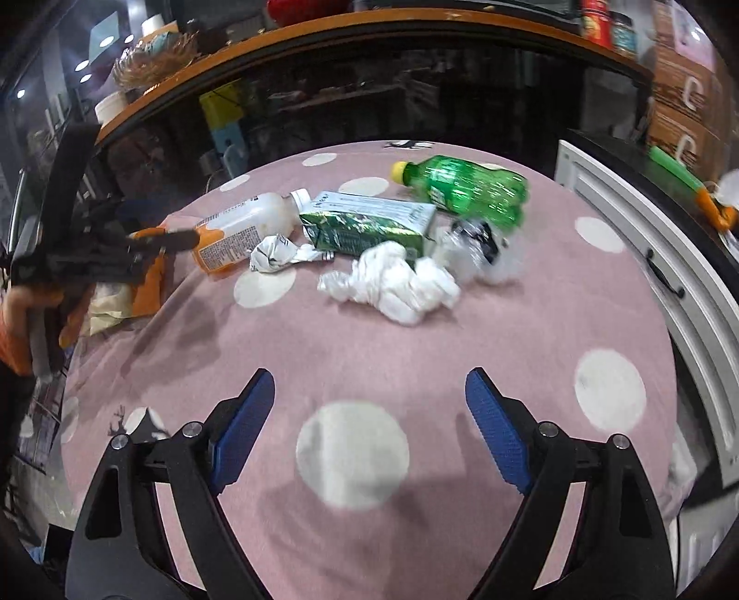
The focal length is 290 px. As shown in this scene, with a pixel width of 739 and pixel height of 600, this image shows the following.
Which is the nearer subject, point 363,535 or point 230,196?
point 363,535

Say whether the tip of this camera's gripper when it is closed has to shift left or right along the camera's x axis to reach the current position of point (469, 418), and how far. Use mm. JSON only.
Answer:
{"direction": "right", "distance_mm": 59}

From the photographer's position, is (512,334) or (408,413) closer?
(408,413)

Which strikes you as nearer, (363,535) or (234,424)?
(234,424)

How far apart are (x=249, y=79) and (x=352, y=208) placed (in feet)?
4.548

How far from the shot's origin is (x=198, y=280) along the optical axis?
0.944ft

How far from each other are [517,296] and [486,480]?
0.146 meters

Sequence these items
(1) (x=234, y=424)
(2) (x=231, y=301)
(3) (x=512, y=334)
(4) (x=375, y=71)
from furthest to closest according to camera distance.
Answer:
(4) (x=375, y=71), (2) (x=231, y=301), (3) (x=512, y=334), (1) (x=234, y=424)

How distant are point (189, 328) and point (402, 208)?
0.234 meters

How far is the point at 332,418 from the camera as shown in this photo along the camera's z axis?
0.169 metres

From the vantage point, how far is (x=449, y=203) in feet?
0.919

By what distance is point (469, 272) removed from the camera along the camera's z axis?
0.678 ft

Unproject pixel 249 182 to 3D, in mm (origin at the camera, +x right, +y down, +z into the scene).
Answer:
(-240, -229, 490)

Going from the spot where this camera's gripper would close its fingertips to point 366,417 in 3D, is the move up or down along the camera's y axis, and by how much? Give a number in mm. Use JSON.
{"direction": "down", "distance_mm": 38}

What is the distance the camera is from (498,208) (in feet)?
0.817

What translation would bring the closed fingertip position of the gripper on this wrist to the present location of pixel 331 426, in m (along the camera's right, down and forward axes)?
(-0.026, 0.044, 0.036)

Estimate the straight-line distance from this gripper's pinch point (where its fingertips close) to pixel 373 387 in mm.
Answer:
56

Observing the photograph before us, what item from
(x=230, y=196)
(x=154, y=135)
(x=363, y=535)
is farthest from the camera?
(x=154, y=135)

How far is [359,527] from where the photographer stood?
0.393 feet

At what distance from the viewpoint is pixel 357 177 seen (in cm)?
40.7

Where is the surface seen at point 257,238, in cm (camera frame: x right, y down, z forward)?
(-11.7, -6.2, 27.3)

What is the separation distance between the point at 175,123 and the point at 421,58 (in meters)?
1.701

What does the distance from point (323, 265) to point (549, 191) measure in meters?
0.321

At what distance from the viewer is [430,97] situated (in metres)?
1.341

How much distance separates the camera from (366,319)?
0.724ft

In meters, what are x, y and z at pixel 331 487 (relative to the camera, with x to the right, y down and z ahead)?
(-0.023, 0.110, 0.138)

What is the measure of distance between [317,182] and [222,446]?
1.393 feet
